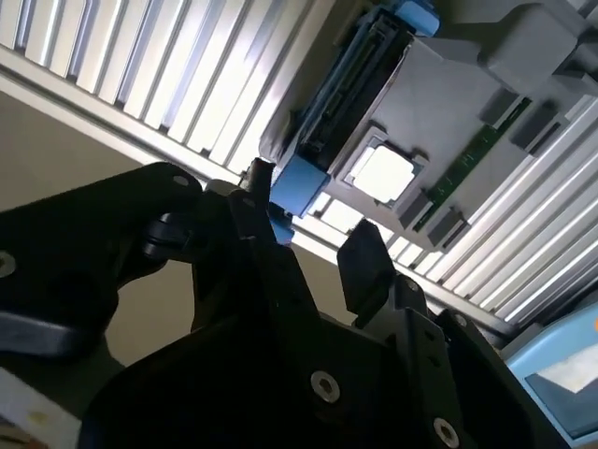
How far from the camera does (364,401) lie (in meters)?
0.074

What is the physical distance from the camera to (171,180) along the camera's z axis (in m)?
0.105

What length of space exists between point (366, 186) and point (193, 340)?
271 mm

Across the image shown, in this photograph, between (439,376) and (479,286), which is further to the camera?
(479,286)

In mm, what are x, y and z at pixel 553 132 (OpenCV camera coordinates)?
(200, -70, 285)

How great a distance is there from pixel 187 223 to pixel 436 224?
11.62 inches

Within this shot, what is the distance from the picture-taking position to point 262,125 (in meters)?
0.324

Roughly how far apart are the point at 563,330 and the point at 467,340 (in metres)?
0.365

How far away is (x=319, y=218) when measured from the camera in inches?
14.48

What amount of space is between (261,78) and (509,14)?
191mm

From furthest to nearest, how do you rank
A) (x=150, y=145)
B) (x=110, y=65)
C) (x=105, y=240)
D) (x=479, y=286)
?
1. (x=479, y=286)
2. (x=150, y=145)
3. (x=110, y=65)
4. (x=105, y=240)

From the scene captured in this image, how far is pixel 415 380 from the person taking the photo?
0.077 metres

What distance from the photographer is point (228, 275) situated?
0.094 meters

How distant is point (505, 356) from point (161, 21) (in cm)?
48.0

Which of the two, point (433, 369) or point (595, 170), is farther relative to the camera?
point (595, 170)

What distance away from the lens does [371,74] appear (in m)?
0.154

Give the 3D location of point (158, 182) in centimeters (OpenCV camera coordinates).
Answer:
(-3.8, -1.1, 10.0)

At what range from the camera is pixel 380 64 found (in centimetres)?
15.1

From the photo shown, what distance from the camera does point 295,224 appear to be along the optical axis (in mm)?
371

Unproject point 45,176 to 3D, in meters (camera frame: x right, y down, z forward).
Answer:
(-0.249, -0.046, 0.361)

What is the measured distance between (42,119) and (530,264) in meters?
0.497

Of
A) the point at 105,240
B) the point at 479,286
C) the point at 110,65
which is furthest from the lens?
the point at 479,286

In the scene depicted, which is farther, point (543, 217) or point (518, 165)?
point (543, 217)
